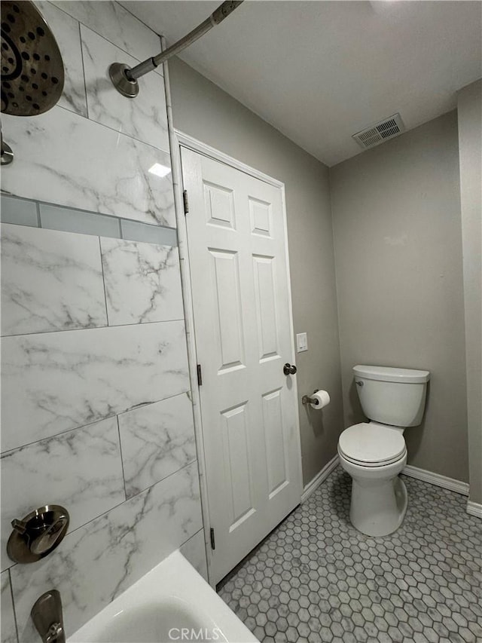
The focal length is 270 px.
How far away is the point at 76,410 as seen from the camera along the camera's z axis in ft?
2.61

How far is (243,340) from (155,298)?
1.77 ft

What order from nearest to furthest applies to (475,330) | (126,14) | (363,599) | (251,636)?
(251,636) → (126,14) → (363,599) → (475,330)

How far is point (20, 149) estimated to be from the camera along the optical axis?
72 centimetres

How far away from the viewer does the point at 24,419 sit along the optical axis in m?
0.71

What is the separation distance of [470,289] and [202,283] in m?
1.49

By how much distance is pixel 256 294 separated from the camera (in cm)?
146

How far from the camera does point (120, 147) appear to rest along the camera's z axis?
3.01 feet

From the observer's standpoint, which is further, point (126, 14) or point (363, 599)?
point (363, 599)

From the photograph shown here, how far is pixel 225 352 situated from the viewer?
1292 mm

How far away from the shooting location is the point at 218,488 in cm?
124

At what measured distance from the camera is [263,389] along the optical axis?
4.88 ft

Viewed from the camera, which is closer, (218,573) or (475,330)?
(218,573)

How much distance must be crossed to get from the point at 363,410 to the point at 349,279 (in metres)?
1.01

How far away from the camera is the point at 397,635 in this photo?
3.37 ft

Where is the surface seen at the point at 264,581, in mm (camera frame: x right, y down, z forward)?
(113, 1239, 1264)

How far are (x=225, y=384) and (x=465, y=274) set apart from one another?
1483 millimetres

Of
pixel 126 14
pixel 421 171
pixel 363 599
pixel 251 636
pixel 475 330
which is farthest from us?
pixel 421 171

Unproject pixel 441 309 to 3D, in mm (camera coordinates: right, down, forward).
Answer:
(1321, -79, 1744)

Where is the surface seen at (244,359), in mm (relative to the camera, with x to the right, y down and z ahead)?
(18, 197, 1387)

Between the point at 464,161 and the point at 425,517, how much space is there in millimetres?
2048

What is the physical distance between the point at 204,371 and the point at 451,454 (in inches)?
71.3

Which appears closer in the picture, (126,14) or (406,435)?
(126,14)
